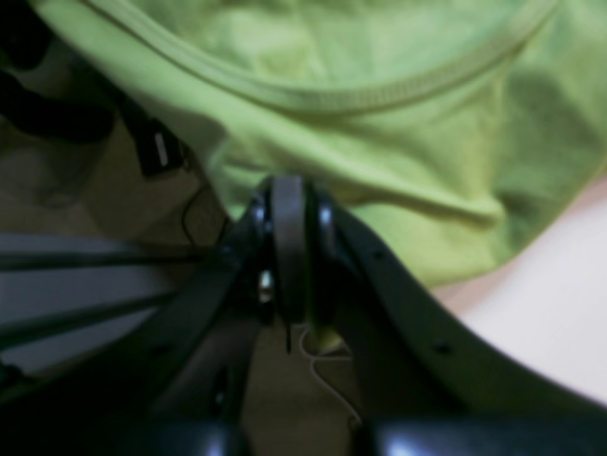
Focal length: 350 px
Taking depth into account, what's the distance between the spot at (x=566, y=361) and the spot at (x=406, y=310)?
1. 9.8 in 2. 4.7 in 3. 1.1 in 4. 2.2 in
2.

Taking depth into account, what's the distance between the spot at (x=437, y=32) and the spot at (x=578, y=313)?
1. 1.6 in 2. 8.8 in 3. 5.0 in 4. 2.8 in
3.

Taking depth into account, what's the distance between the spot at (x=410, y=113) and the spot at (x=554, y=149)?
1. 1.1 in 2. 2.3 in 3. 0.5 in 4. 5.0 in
2.

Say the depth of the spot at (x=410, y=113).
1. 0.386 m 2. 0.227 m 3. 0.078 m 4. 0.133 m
4.

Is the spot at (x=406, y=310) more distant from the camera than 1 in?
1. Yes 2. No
1.

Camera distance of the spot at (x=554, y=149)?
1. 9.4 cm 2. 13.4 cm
2.

